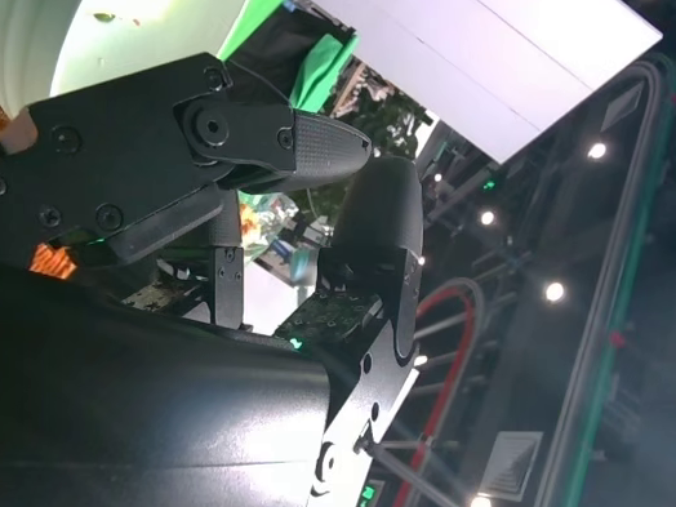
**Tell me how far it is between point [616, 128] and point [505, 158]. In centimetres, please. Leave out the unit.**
228.7

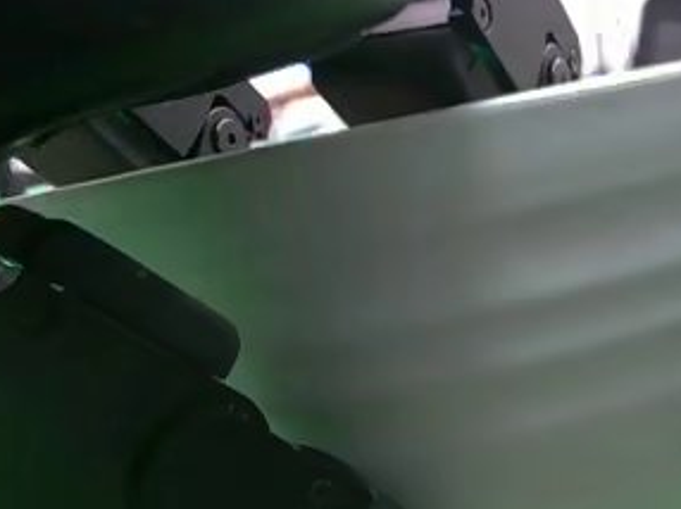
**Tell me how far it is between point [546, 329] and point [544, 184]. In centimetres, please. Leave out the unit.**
2.5

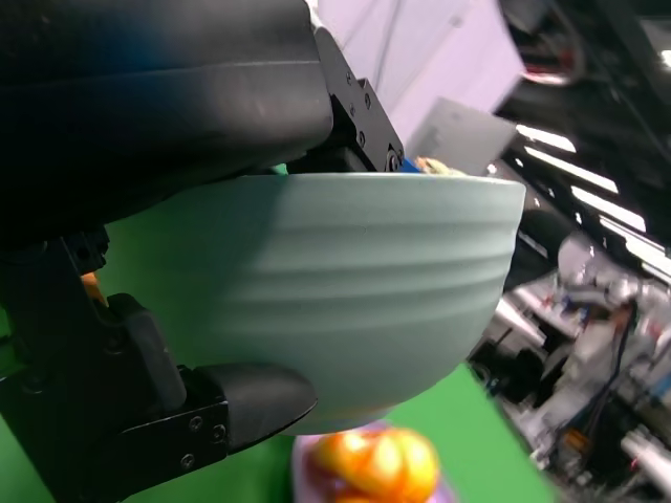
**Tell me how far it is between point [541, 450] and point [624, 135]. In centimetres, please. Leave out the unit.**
383.9

